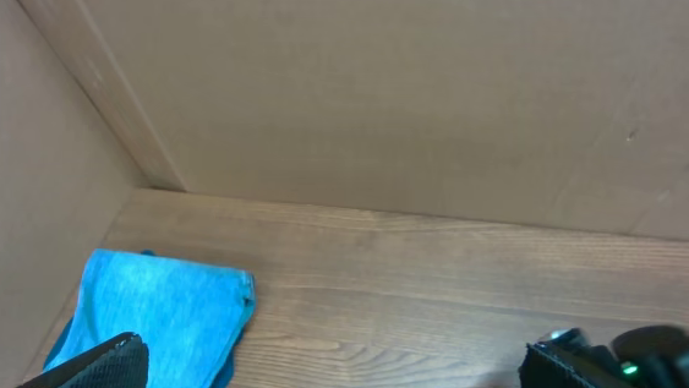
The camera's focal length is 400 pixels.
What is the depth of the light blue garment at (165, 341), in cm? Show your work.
Physical size ≈ 21.7 cm
Endpoints: (78, 306), (223, 365)
Size in the image = √((223 − 78)² + (365 − 306)²) = 157 px
Depth = focal length × physical size ÷ size in the image = 400 × 21.7 ÷ 157 = 55.3 cm
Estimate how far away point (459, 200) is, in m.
0.69
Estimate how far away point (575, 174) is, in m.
0.60
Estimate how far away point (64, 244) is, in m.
0.66
